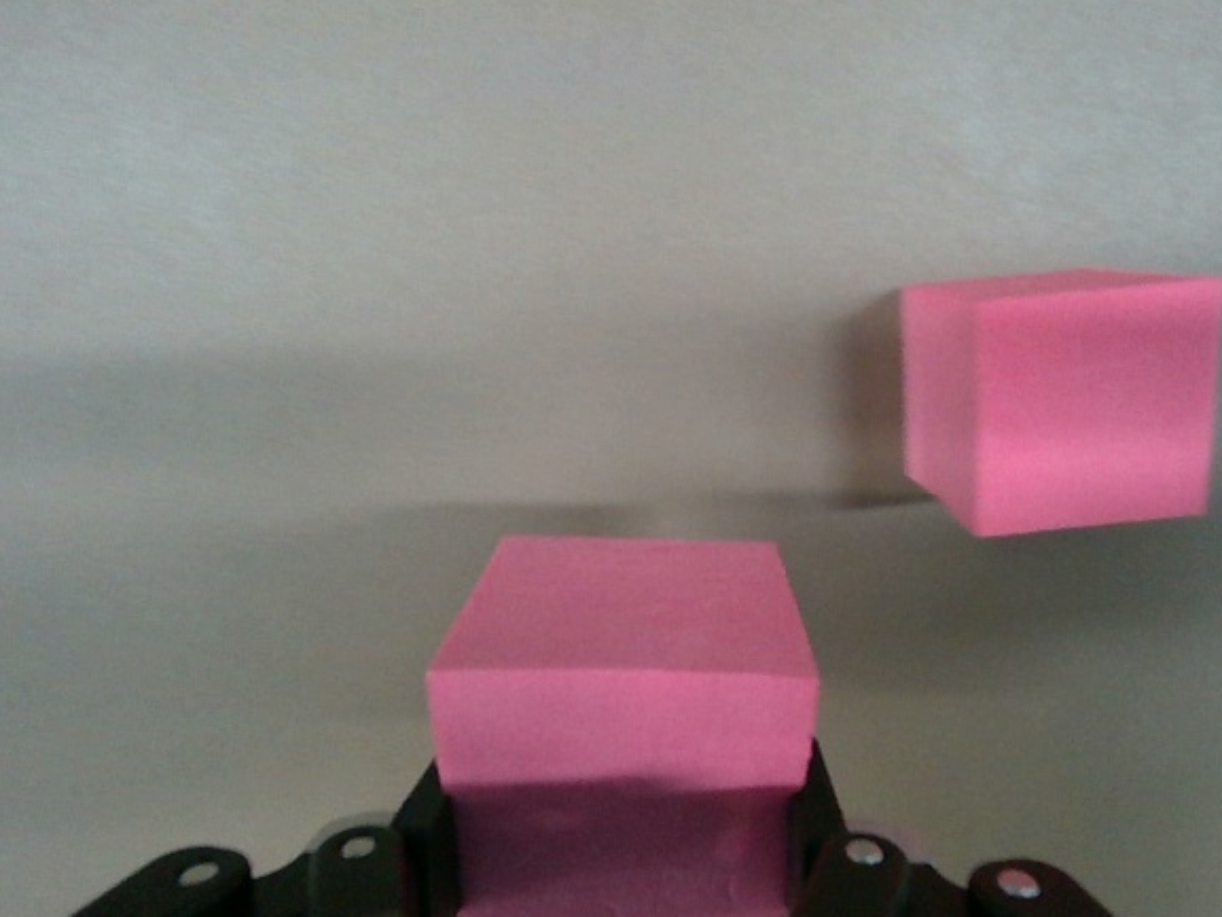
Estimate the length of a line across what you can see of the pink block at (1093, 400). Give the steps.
Physical span ≈ 8.0 cm
Endpoints: (906, 405), (1217, 398)
Span in pixels = √((1217 − 906)² + (405 − 398)²) = 311 px
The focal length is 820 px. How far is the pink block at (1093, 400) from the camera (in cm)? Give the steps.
Depth = focal length × physical span ÷ span in pixels = 820 × 8.0 ÷ 311 = 21.1 cm
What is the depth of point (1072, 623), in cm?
27.8
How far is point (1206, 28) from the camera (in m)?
0.23
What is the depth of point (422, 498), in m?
0.26
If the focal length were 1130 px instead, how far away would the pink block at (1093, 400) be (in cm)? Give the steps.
Depth = focal length × physical span ÷ span in pixels = 1130 × 8.0 ÷ 311 = 29.1 cm
